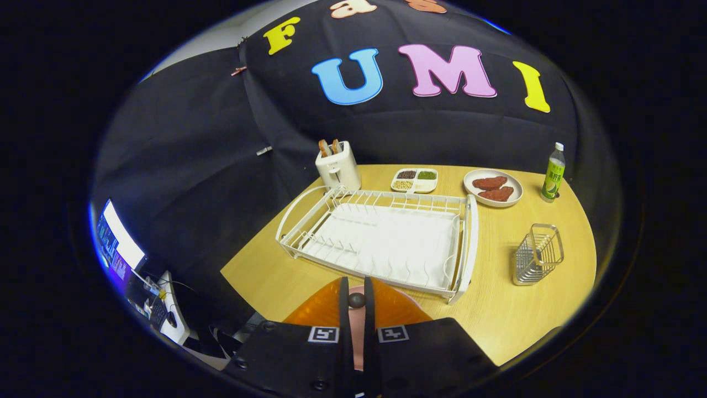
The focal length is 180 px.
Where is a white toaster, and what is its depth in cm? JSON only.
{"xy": [337, 167], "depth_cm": 55.5}
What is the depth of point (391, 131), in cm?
71.6
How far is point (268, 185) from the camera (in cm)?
94.6
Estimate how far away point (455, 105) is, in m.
0.53
